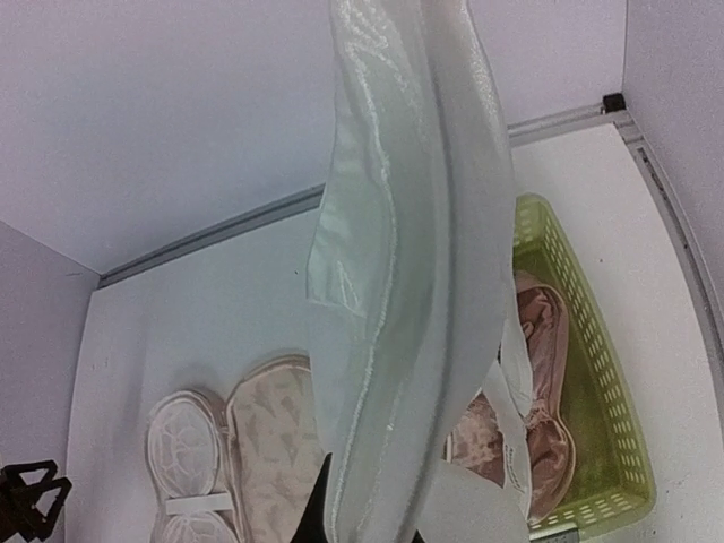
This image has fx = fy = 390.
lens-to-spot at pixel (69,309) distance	76.0 cm.
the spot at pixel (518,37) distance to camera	36.4 cm.
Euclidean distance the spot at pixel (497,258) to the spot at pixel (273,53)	41.7 cm.
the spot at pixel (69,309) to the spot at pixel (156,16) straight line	73.8 cm.
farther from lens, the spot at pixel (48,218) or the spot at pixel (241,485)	The spot at pixel (48,218).
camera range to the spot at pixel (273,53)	38.9 cm.
